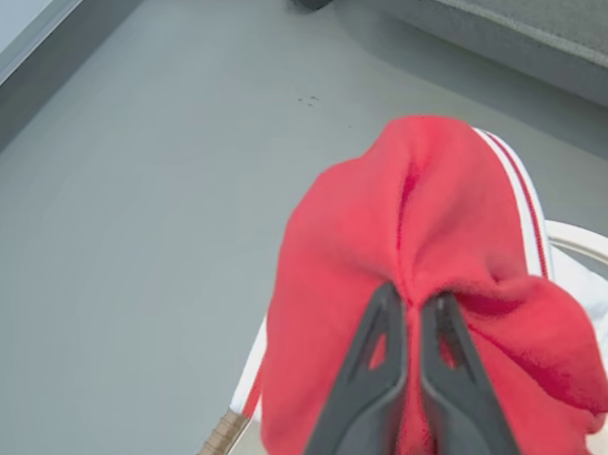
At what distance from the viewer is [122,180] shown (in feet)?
1.832

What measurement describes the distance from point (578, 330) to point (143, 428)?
1.332 ft

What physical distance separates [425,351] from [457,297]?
21 millimetres

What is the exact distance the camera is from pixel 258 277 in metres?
0.472

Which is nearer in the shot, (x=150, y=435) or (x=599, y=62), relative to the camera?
(x=599, y=62)

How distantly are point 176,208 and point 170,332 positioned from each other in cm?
11.9

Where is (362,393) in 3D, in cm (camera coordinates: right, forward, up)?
(0.8, 7.7, -2.4)

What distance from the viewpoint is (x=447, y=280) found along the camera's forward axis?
0.096 m

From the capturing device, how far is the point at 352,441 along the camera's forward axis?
2.75 inches

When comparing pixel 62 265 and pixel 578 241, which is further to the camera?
pixel 62 265

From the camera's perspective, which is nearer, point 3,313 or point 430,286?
point 430,286

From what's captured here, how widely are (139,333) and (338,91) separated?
28.6 cm

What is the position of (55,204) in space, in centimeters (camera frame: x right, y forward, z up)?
(-23.4, 56.7, 2.0)

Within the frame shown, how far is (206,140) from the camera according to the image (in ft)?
1.819

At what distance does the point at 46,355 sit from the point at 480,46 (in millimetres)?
446

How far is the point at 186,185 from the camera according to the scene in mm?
536

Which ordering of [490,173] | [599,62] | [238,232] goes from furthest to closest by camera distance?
1. [238,232]
2. [599,62]
3. [490,173]

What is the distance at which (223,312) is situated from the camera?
46.7 centimetres

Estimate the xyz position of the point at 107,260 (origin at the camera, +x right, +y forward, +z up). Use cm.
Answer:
(-17.3, 52.2, -3.1)

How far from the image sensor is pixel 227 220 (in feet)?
1.664

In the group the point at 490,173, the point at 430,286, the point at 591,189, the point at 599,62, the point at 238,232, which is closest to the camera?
the point at 430,286

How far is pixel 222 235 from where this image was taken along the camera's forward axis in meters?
0.501

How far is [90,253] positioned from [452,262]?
482 millimetres
